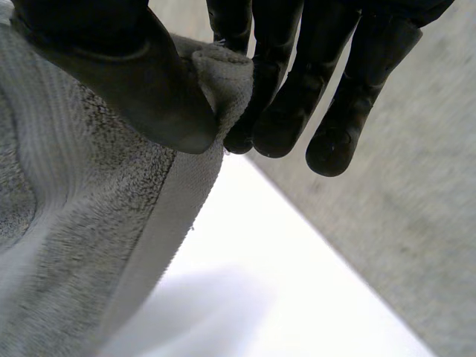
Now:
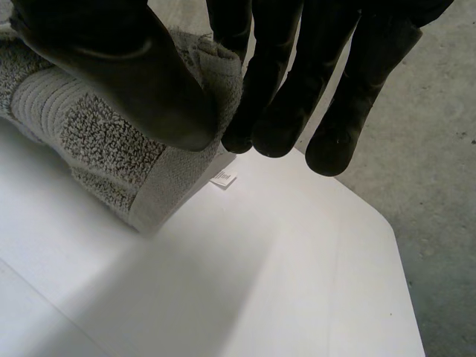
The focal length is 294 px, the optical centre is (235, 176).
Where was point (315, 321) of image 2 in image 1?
out of view
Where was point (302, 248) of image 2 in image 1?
out of view
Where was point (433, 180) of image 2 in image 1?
out of view
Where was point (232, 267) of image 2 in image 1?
out of view
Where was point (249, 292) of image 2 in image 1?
out of view
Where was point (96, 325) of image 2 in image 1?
out of view
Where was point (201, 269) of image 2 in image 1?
out of view
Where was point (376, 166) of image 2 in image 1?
[453, 321]
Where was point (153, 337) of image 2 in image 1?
out of view
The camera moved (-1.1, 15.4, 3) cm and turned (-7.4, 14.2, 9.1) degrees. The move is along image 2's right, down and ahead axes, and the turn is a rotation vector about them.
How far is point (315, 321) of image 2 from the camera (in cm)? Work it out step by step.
In image 1: out of view, so can't triangulate
Depth ≈ 26.9 cm
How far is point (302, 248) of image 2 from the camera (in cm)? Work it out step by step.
In image 1: out of view, so can't triangulate
Depth ≈ 34.7 cm
